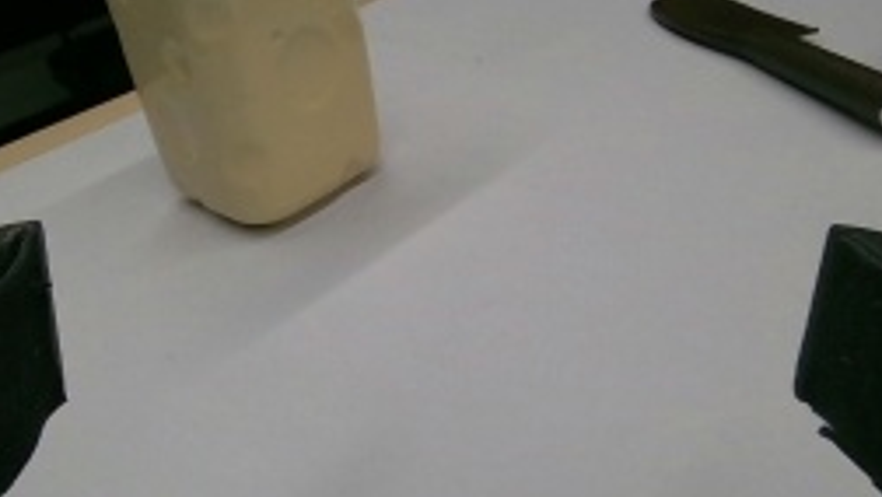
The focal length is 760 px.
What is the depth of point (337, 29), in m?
0.30
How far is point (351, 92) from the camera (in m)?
0.32
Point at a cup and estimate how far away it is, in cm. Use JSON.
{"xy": [236, 22], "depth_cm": 27.6}
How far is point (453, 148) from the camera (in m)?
0.37
